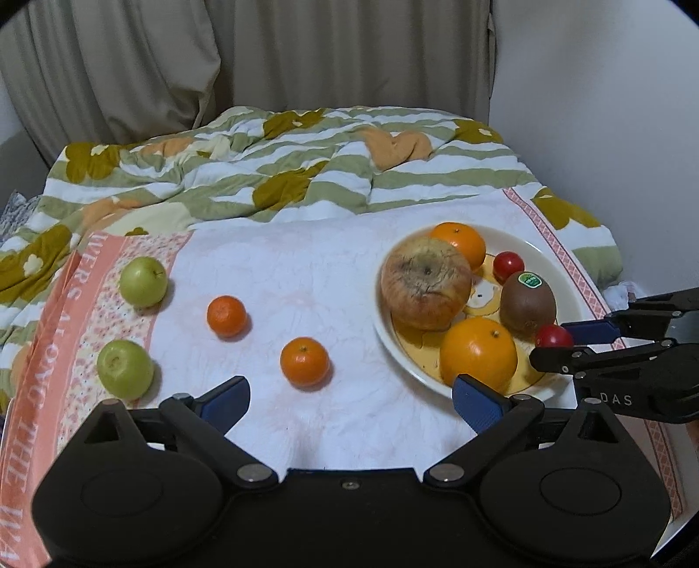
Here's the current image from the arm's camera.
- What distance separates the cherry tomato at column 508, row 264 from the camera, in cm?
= 29.2
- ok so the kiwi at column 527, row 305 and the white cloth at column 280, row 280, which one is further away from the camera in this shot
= white cloth
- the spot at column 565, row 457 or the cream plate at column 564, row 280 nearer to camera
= spot at column 565, row 457
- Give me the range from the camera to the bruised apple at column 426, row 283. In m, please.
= 0.231
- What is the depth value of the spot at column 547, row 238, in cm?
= 35.2
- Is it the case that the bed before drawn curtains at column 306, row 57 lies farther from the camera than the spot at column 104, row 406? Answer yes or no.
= Yes.
